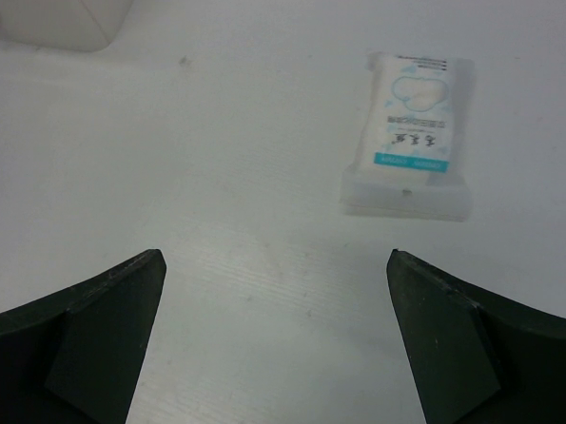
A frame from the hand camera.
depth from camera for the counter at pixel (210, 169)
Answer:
37.0 cm
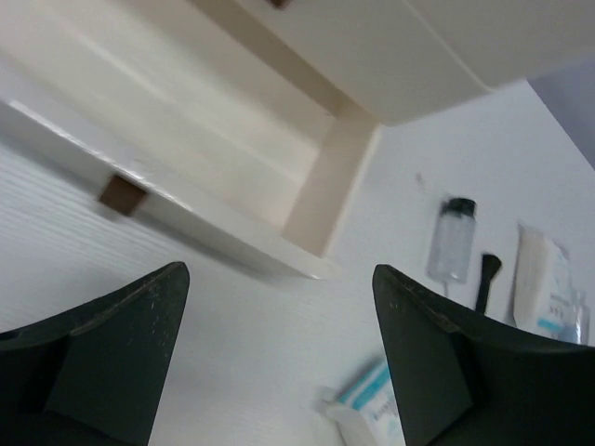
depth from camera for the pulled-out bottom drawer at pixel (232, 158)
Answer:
28.0 cm
